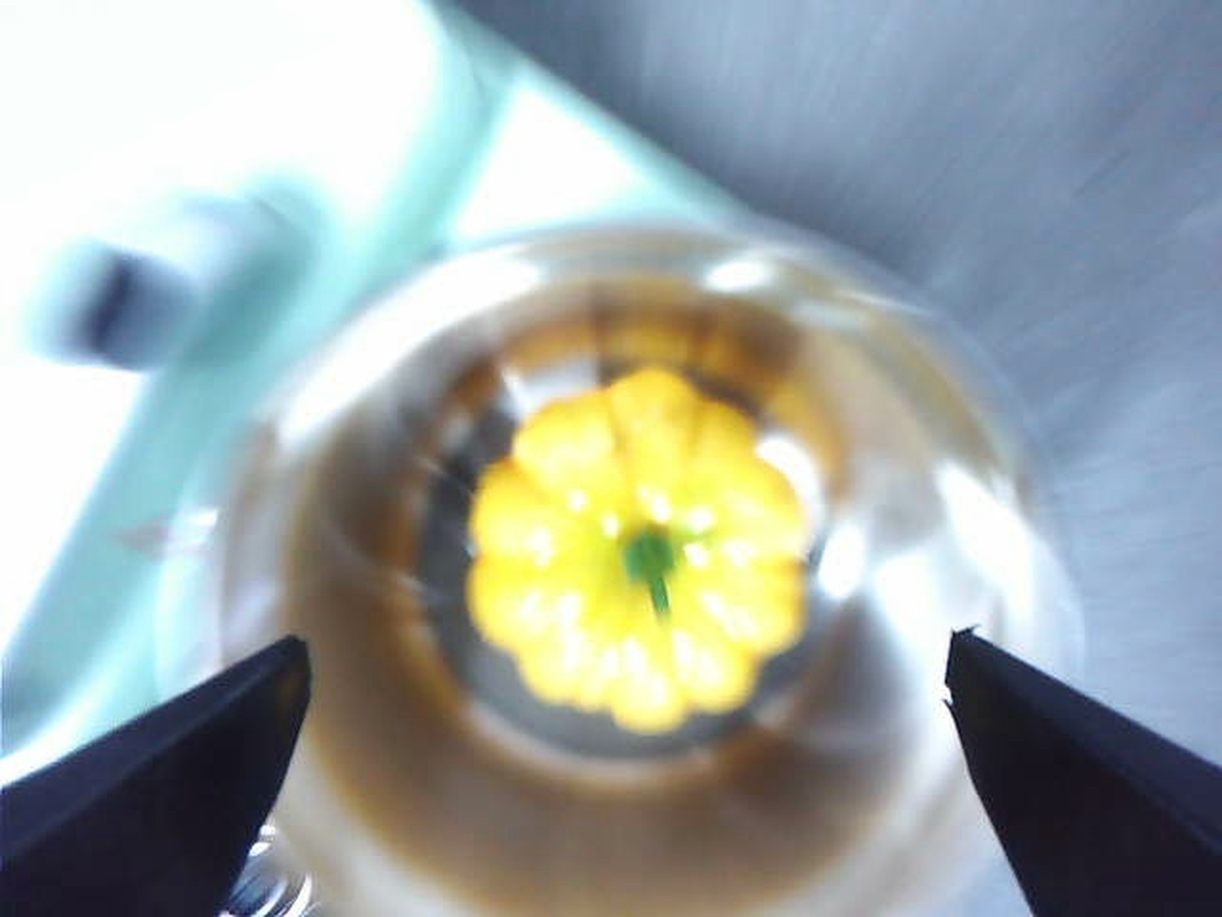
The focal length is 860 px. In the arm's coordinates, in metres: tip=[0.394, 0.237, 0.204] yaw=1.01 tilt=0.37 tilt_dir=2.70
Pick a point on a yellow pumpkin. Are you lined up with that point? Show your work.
Yellow pumpkin: at (642, 554)
Spot straight below the gripper: (642, 588)
Gap right in the picture ≈ 0.000 m
Gap up in the picture ≈ 0.008 m
Picture right, in the arm's axes = (cos(yaw), sin(yaw)) = (cos(1.01), sin(1.01)) = (0.532, 0.847)
Picture up, in the arm's axes = (-sin(yaw), cos(yaw)) = (-0.847, 0.532)
Move = gap right · picture right + gap up · picture up = 0.000 · (0.532, 0.847) + 0.008 · (-0.847, 0.532) = (-0.007, 0.004) m
Goal = tip + move = (0.394, 0.237) + (-0.007, 0.004) = (0.387, 0.241) m
Distance to move = √((-0.007)² + 0.004²) = 0.008 m
Lined up (within 0.02 m)? 0.008 < 0.02, so yes
